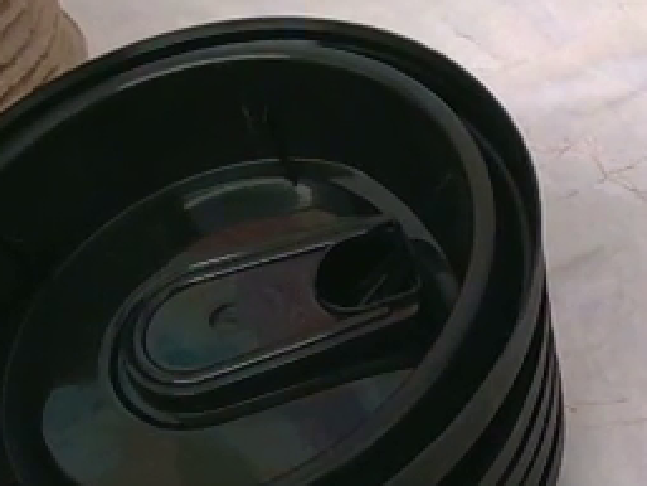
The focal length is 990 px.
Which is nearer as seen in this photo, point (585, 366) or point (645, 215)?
point (585, 366)

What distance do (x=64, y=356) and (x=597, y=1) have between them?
17.9cm

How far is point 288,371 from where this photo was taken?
5.28 inches

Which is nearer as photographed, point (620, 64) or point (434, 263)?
point (434, 263)

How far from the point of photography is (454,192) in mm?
134

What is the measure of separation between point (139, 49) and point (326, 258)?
44mm

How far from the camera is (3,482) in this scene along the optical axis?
124 mm

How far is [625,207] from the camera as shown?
213 millimetres

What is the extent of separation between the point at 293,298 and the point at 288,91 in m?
0.033

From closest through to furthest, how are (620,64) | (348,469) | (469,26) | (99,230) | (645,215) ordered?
(348,469) < (99,230) < (645,215) < (620,64) < (469,26)

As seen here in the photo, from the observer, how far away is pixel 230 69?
0.155 meters

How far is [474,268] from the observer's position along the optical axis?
11.8 cm

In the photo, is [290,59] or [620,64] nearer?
[290,59]

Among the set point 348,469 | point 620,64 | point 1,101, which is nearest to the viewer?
point 348,469

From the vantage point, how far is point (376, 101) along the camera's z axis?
14.6cm

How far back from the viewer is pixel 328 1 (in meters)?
0.288

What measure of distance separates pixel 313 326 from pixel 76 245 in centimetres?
4.4

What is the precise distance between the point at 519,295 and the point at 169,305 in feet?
0.174

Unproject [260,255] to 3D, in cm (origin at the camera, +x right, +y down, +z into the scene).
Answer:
(-0.9, 0.2, 14.8)

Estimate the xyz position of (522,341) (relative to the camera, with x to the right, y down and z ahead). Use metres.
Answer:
(0.024, 0.012, 0.119)

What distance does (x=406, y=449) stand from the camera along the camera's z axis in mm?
111

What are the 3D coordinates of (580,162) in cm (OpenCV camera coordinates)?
(5.9, -1.9, 22.5)

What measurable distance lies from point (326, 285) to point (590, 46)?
142 mm
